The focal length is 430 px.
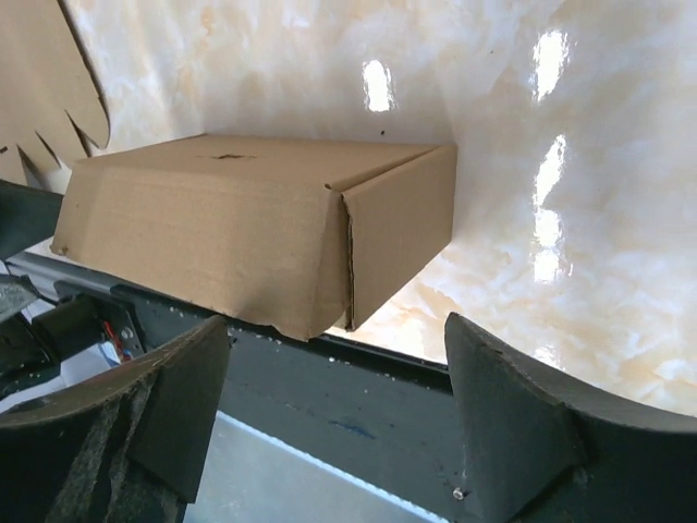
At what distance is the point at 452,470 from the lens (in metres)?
0.281

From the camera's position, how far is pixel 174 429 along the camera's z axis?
0.322 feet

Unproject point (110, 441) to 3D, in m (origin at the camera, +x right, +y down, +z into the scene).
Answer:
(-0.040, 0.030, 0.071)

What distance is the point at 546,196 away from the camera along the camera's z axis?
0.606ft

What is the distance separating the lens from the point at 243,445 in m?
0.451

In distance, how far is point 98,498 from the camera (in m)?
0.069

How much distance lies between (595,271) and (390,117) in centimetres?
11.9

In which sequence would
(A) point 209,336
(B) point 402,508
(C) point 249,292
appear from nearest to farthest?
(A) point 209,336 → (C) point 249,292 → (B) point 402,508

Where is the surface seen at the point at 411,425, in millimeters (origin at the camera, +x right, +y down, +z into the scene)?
(43, 109, 291)

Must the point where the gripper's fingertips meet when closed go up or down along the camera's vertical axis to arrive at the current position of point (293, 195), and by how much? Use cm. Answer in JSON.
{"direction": "up", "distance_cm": 4.2}

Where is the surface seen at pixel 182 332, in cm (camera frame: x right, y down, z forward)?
(-16.9, 6.9, 43.4)

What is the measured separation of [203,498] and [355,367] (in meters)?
0.454

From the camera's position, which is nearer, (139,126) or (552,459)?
(552,459)

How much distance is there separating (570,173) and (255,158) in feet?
0.438

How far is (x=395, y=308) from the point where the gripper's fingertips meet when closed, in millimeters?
117

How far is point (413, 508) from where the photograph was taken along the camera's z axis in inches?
12.76

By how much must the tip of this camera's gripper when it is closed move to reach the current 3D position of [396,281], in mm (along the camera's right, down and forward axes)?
(23, -14, 23)

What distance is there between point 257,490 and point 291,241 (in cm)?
44.1

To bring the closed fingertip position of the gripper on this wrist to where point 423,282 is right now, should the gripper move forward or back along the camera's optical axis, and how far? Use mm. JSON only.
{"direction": "forward", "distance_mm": 92}

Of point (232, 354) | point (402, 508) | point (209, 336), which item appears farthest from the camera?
point (232, 354)

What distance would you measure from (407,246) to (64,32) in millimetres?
339

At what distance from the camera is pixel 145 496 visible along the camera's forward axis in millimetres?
84

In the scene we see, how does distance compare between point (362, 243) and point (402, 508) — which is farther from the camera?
point (402, 508)

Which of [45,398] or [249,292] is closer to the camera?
[45,398]

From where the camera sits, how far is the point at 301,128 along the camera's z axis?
0.245m

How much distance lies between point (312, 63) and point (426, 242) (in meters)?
0.115

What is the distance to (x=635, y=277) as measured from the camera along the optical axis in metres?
0.177
